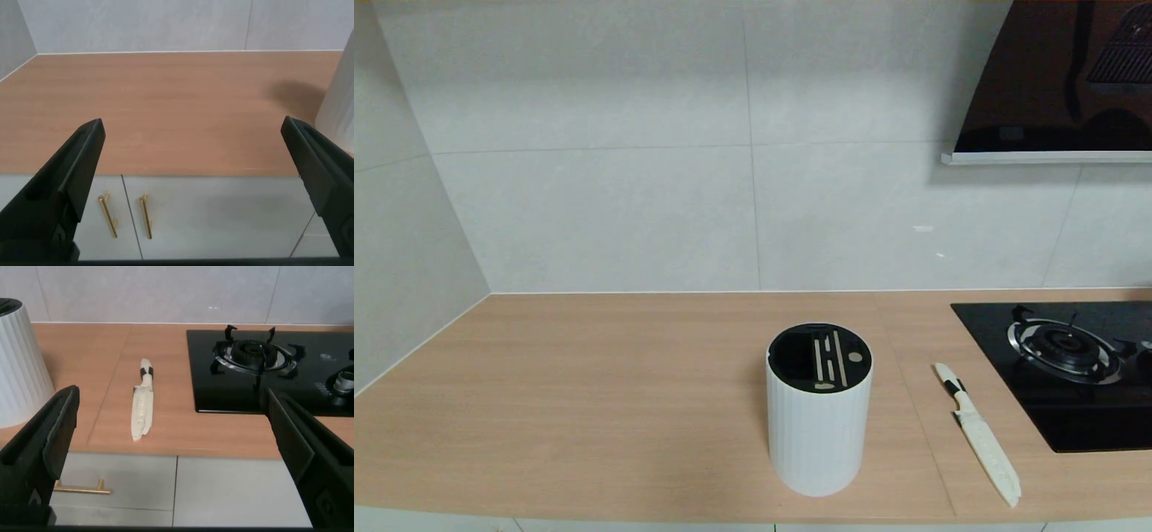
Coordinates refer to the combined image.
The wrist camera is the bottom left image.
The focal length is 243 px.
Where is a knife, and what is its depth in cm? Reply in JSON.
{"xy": [142, 399], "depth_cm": 49.8}
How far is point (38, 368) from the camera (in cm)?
45.3
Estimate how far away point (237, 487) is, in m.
0.481
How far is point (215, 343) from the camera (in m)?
0.716
